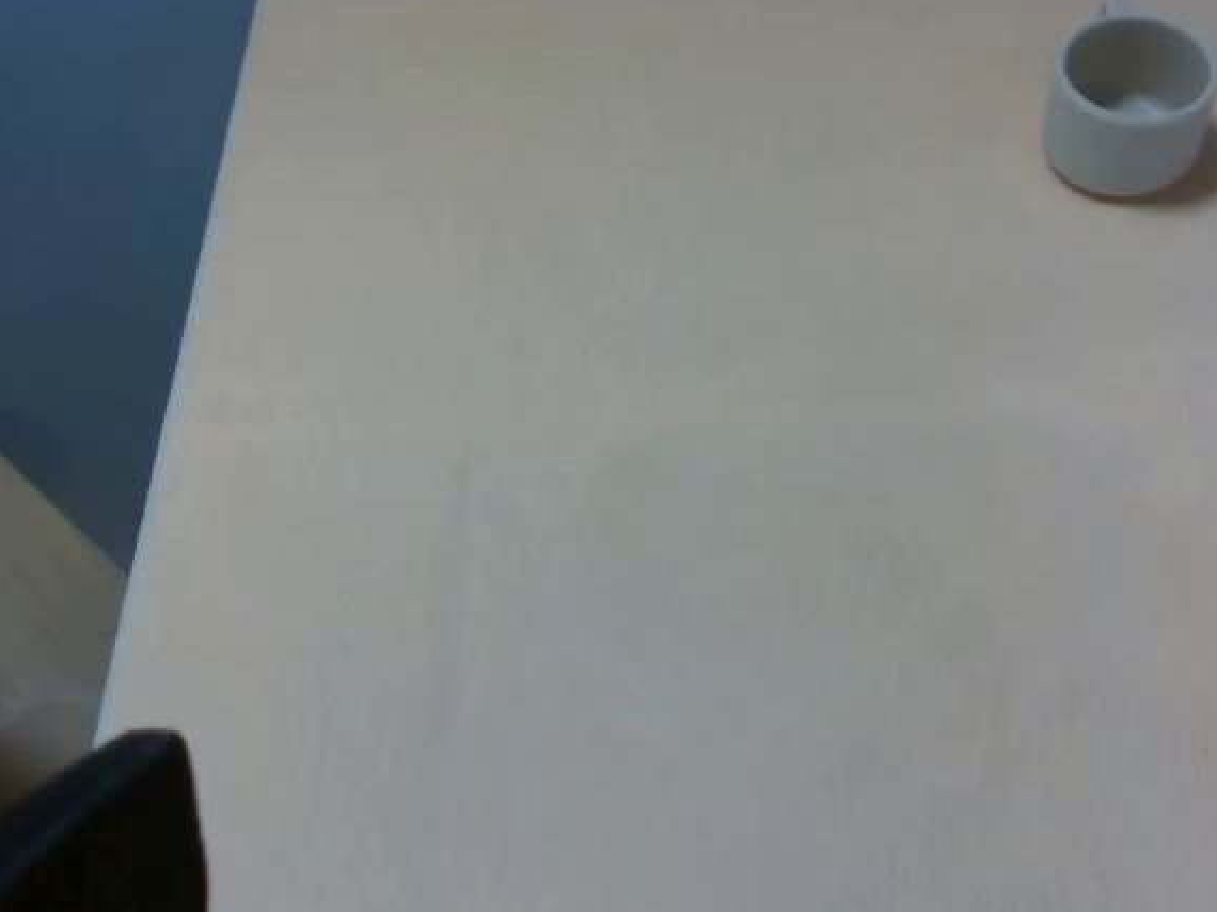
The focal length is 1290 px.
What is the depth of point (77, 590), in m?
1.08
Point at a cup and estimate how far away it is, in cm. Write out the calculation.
Position in the image: (1136, 75)
Edges: (1089, 192), (1166, 20)
Size in the image = √((1166 - 1089)² + (192 - 20)²) = 188 px
Actual size ≈ 6.4 cm
Distance from the camera = focal length × actual size / size in the image = 1290 × 6.4 / 188 = 43.9 cm
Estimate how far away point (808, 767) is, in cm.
36.6
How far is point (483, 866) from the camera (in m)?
0.36
